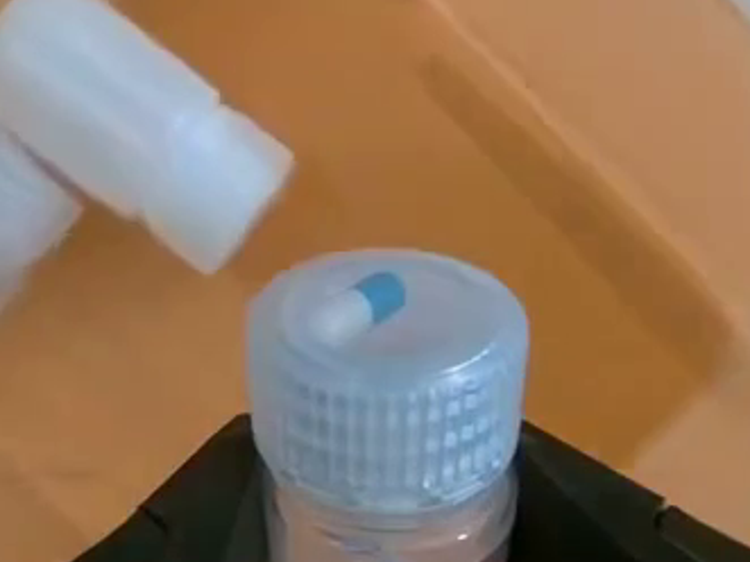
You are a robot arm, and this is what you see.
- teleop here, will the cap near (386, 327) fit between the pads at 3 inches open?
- Yes.
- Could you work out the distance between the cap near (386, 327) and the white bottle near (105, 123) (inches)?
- 3.1 inches.
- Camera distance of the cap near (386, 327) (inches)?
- 3.1 inches.
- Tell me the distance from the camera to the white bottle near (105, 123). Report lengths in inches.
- 5.2 inches.
